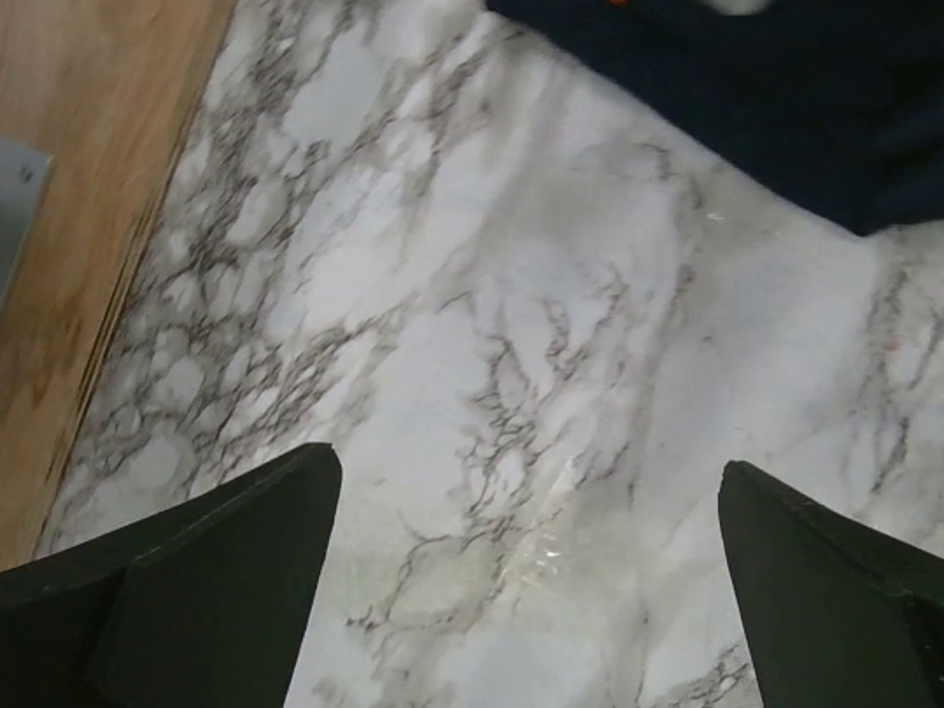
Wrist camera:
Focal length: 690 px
Prompt: I need the navy fabric at x=827, y=95 at the wooden board at x=95, y=53. Do I move it left or right in the picture?
Response: left

Prompt: Is it true that advancing the gripper 81mm would make its fingertips overshoot the navy fabric at x=827, y=95? Reply YES or NO.
Response: NO

